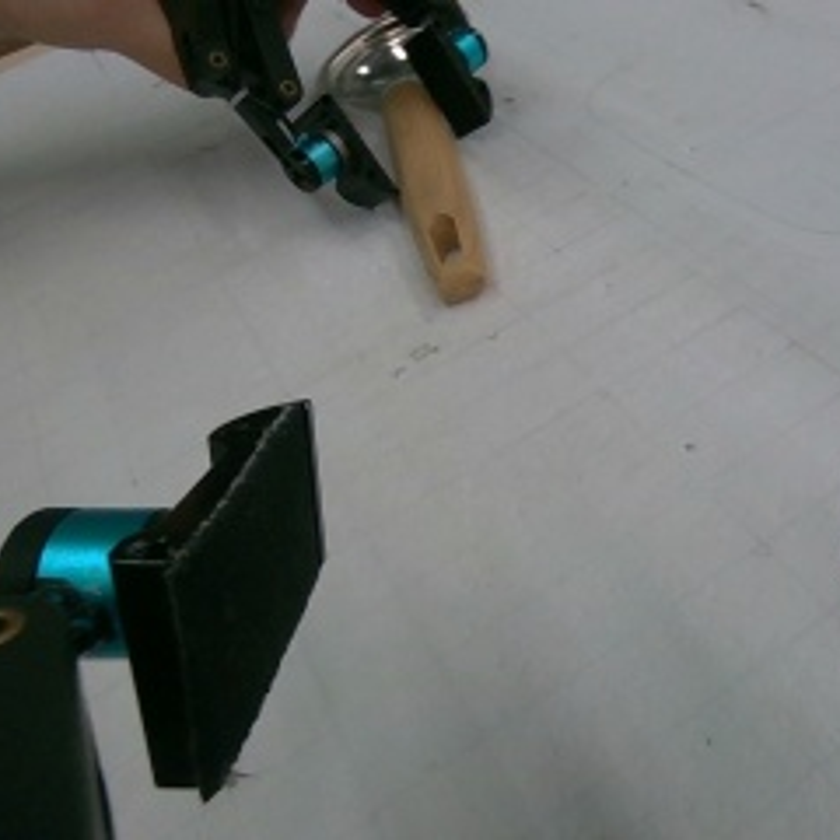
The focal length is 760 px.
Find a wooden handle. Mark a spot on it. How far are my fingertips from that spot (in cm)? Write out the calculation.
Where the fingertips would meet: at (568, 463), depth: about 11.2 cm
Wooden handle: at (439, 201), depth: about 24.6 cm
Forward = object depth - fingertip depth = 24.6 - 11.2 = 13.4 cm
Right of the fingertips: about -3.1 cm
Down from the fingertips: about -7.7 cm
Distance = sqrt(forward^2 + right^2 + down^2) = sqrt(13.4^2 + (-3.1)^2 + (-7.7)^2) = 15.8 cm
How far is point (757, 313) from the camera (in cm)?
20.8
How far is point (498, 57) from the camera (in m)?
0.345
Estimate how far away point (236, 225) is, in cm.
29.3
